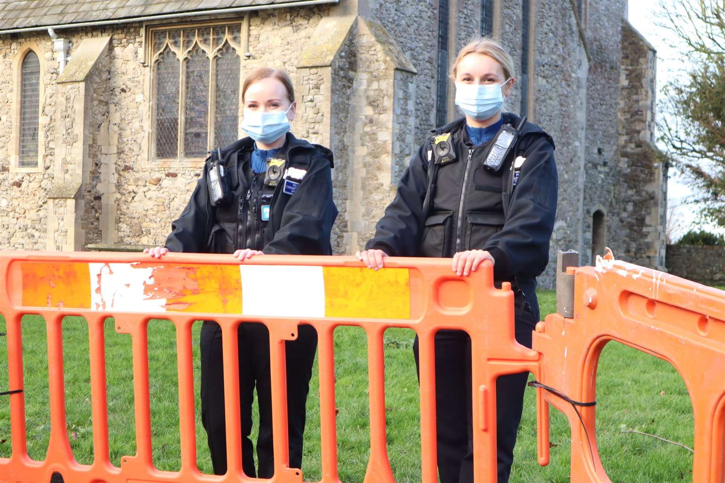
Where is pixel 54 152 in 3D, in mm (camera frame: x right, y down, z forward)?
(-6590, -1903, 17000)

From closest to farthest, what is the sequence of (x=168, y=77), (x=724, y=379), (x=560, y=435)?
(x=724, y=379), (x=560, y=435), (x=168, y=77)

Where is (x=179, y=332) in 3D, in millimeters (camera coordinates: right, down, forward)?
(-794, 398, 3447)

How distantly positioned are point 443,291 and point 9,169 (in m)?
17.2

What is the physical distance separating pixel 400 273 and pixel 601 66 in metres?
24.1

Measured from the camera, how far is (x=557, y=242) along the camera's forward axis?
2119cm

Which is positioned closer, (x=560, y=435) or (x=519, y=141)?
(x=519, y=141)

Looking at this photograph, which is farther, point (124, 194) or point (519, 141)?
point (124, 194)

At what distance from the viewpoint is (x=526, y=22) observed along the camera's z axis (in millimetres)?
20000

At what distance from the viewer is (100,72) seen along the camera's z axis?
16484mm

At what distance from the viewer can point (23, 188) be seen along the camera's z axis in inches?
698

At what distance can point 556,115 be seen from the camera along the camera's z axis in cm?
2109

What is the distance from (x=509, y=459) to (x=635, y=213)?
980 inches

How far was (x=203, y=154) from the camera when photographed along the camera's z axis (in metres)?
16.2

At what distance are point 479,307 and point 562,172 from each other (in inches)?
760

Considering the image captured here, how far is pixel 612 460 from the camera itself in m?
4.53

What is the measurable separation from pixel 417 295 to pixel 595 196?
23332 millimetres

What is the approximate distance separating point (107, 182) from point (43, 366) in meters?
10.3

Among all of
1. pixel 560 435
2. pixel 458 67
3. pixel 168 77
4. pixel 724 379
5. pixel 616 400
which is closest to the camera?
pixel 724 379

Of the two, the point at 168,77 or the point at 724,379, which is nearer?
the point at 724,379

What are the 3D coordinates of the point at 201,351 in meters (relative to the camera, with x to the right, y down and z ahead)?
(-0.74, 0.51, 3.65)

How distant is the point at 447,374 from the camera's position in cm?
328

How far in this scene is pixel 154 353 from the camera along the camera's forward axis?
7629 millimetres
